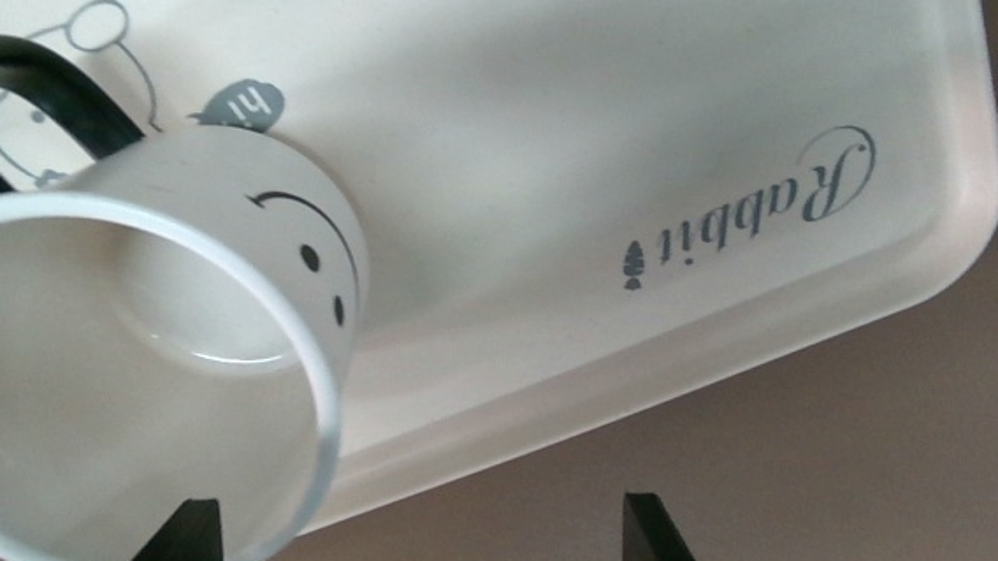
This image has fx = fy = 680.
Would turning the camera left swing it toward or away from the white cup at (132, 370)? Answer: toward
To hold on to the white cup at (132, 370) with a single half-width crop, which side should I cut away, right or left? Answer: right
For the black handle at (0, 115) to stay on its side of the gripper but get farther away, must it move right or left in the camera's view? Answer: left
